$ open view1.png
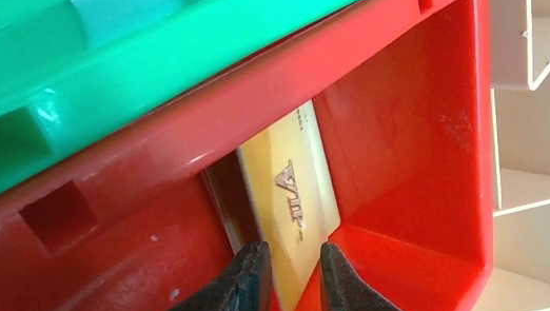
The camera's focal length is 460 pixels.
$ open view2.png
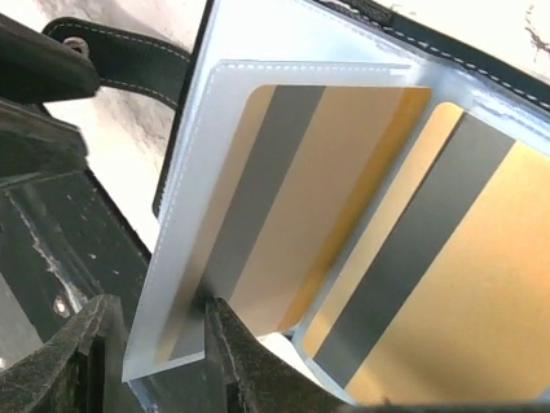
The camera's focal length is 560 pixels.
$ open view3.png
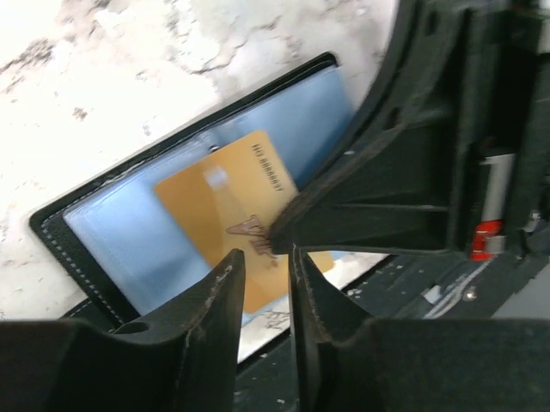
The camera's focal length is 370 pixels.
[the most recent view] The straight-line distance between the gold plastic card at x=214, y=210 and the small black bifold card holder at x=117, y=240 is 43 mm.
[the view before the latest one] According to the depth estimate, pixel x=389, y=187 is 150 mm from the camera.
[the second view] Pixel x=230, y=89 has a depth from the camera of 105 mm.
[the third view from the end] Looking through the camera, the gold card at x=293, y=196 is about 179 mm away.
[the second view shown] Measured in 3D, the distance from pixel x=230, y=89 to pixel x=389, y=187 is 60 mm.
